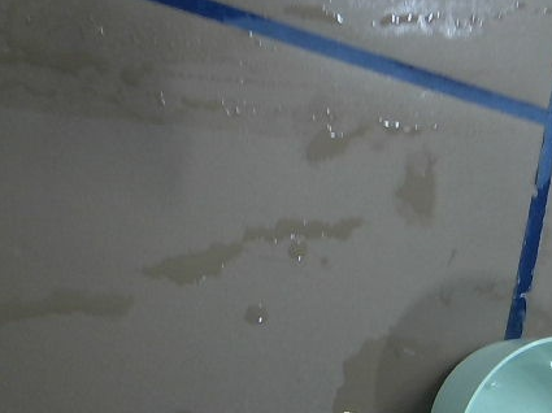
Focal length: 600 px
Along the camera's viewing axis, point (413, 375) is 316 millimetres out.
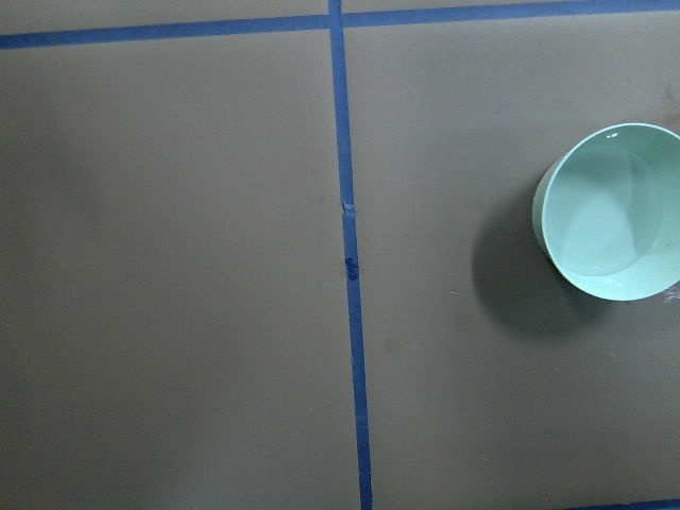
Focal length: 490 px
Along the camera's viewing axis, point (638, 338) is 385 millimetres out.
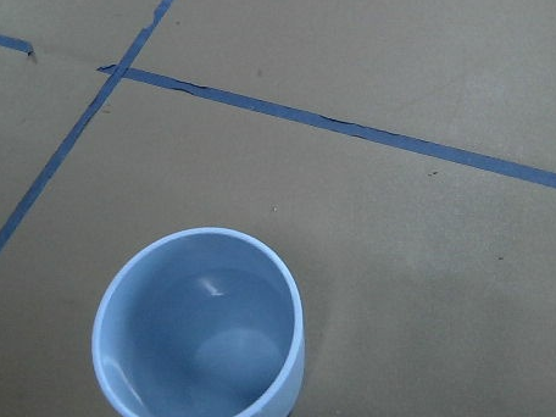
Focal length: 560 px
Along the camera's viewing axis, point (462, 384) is 286 millimetres out.
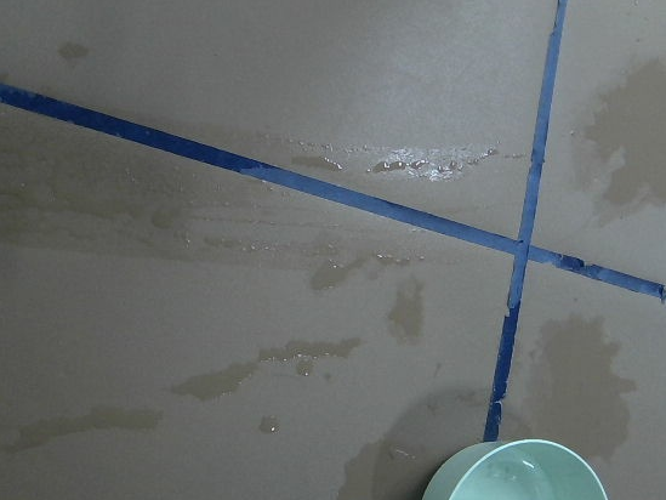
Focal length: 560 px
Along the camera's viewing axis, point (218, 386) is 311 millimetres out.
